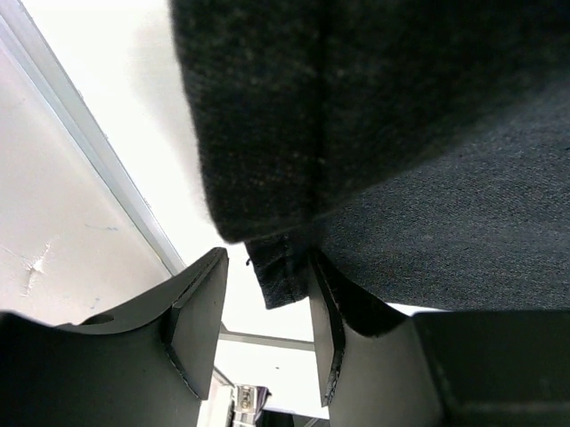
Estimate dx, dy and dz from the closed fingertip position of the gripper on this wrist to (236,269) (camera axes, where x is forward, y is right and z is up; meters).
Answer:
(0.050, -0.018, -0.013)

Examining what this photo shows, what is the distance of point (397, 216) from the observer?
0.129 m

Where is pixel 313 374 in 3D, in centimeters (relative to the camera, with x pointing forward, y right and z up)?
(37.3, 3.7, -16.8)

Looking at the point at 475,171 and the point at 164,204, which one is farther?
the point at 164,204

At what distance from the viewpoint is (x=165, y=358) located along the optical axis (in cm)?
7.1

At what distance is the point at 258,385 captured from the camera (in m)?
0.486

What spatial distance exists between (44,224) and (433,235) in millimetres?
181

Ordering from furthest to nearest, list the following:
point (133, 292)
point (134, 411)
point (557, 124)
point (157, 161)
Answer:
1. point (133, 292)
2. point (157, 161)
3. point (557, 124)
4. point (134, 411)

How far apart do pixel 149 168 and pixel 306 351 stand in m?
0.238

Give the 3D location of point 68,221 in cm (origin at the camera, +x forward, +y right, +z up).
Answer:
(18.7, -11.3, -0.3)

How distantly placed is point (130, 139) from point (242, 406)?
49.3 cm

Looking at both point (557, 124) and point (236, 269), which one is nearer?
point (557, 124)

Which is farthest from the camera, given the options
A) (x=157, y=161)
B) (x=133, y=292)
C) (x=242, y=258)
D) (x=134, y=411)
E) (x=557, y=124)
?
(x=133, y=292)

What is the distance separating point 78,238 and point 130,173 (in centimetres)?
8.8

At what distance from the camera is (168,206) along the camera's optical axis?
0.153 m

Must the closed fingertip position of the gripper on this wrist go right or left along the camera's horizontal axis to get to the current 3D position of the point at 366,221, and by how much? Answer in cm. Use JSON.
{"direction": "right", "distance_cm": 3.9}

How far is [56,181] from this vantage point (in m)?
0.174

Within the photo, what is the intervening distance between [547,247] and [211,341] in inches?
4.86

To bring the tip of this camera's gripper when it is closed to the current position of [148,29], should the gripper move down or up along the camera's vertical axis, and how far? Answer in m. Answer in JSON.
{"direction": "up", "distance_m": 0.063}

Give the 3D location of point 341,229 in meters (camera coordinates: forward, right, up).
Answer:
(0.141, 0.025, -0.005)

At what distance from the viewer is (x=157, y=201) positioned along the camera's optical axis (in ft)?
0.494

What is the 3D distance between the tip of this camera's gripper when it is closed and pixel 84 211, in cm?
11.6

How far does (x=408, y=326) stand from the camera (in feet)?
0.124

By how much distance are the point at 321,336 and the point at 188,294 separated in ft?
0.120

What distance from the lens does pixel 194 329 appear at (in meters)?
0.093

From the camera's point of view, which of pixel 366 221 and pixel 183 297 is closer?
pixel 183 297

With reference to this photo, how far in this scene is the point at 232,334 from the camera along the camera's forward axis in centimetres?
32.4
